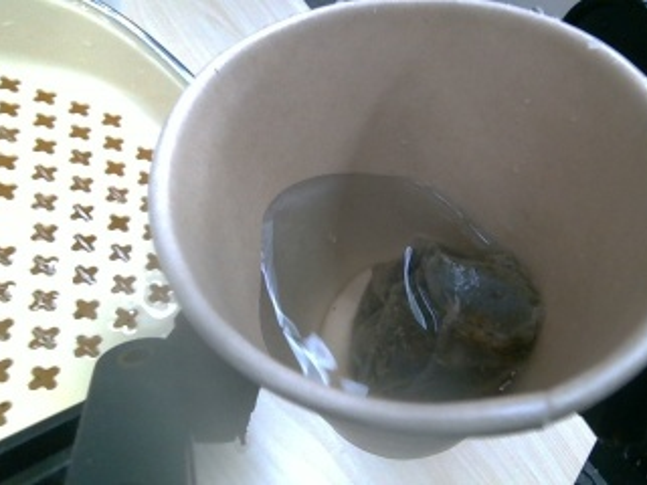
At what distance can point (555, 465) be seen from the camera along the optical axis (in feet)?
0.968

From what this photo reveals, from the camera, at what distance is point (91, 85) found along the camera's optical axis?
174 millimetres

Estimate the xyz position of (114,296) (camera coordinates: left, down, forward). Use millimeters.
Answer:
(65, 17, 143)

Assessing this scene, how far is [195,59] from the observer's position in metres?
0.345

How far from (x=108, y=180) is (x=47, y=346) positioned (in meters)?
0.059

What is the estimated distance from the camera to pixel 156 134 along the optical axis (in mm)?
176

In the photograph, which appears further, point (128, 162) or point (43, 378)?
point (128, 162)

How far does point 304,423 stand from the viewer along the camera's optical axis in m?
0.247

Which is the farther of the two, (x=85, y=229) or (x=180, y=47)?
(x=180, y=47)

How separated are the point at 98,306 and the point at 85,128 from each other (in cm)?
6.9

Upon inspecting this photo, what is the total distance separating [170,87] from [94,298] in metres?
0.082

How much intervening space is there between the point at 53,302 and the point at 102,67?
9.1 cm

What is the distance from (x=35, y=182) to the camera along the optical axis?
0.495 feet

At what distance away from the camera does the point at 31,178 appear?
0.151m

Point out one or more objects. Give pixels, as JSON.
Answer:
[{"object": "tea bag", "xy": [447, 320]}, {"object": "tilted paper cup", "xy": [429, 217]}]

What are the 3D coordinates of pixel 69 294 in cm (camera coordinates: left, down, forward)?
(7.6, 1.6, 13.9)

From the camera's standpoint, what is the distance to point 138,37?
0.168 m

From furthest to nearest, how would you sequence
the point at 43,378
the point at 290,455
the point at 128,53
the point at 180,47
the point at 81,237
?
the point at 180,47
the point at 290,455
the point at 128,53
the point at 81,237
the point at 43,378
